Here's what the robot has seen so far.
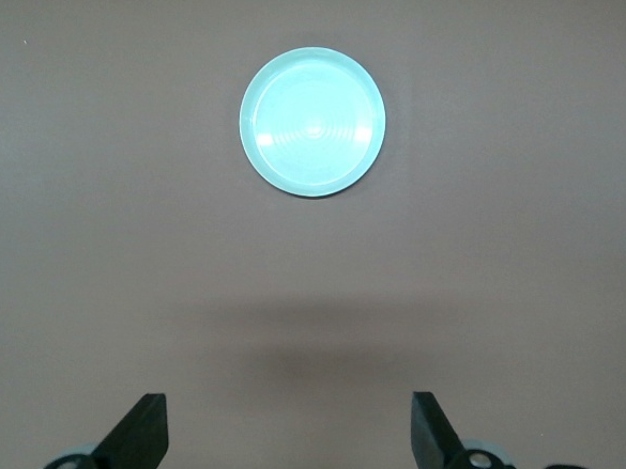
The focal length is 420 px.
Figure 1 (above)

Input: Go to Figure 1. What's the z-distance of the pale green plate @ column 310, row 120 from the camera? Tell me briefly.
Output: It's about 53.9 centimetres away.
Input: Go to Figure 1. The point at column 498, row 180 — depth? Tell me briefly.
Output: It's roughly 53.1 centimetres from the lens.
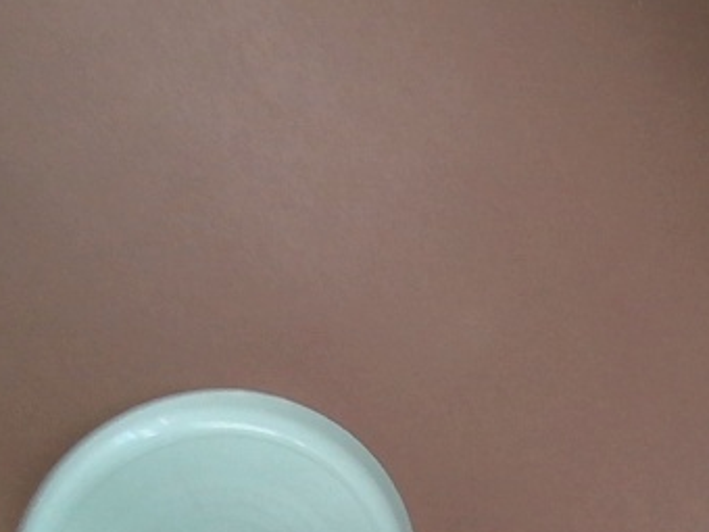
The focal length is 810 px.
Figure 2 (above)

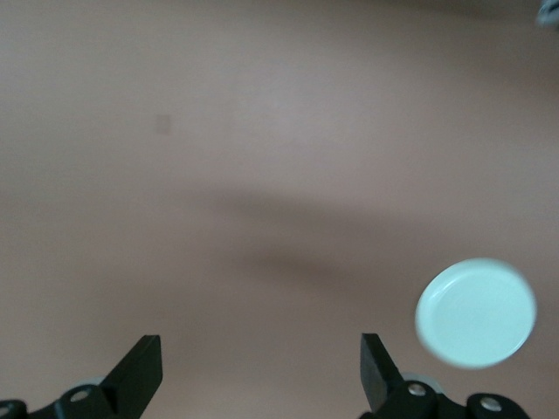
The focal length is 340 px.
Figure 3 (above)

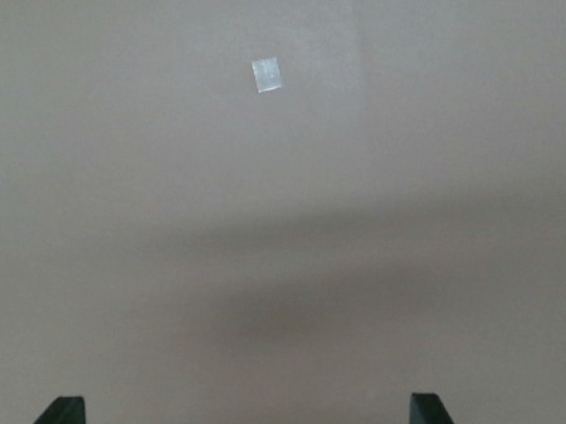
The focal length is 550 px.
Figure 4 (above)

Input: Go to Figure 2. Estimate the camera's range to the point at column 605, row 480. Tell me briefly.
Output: 39.6 centimetres, roughly.
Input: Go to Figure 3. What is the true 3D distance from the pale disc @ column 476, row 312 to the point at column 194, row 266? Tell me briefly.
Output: It comes to 45.6 centimetres.
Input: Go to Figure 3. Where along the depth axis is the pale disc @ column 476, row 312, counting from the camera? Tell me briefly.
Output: It's 53.4 centimetres away.
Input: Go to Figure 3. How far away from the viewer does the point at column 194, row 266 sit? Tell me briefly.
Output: Maybe 54.3 centimetres.
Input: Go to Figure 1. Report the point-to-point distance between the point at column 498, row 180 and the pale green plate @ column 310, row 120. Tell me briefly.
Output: approx 25.3 centimetres
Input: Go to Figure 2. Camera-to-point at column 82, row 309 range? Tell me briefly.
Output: Estimated at 38.2 centimetres.
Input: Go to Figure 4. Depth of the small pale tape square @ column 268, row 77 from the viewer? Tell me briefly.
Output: Around 53.2 centimetres.
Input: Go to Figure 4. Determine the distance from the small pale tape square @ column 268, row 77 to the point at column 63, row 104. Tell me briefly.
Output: I get 20.8 centimetres.
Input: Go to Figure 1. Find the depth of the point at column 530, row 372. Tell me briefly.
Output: Estimated at 54.7 centimetres.
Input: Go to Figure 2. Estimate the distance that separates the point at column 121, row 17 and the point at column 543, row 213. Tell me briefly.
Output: I'd say 21.4 centimetres.
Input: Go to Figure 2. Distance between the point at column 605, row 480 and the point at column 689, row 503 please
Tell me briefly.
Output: Somewhere around 4.9 centimetres.
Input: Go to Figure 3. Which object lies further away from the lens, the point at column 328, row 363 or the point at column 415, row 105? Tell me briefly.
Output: The point at column 328, row 363.
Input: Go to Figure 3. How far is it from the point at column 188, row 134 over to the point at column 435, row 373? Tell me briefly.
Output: 55.9 centimetres
